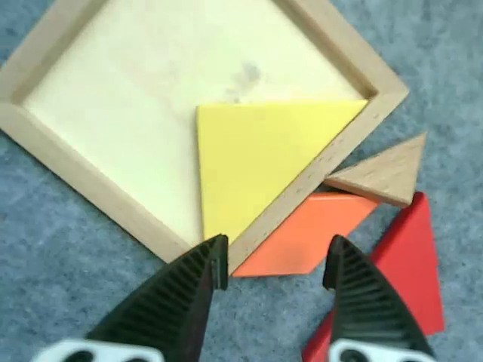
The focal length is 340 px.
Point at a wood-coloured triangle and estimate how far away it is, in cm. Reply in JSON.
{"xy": [385, 177], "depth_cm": 13.8}
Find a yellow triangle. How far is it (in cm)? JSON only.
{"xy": [256, 161], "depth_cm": 13.7}
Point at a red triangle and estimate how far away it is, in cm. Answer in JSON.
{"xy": [407, 280], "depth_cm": 15.1}
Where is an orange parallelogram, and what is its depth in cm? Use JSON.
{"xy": [302, 234], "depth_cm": 14.5}
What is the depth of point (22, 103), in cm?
13.0
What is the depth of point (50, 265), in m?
0.15
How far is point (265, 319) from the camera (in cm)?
16.0
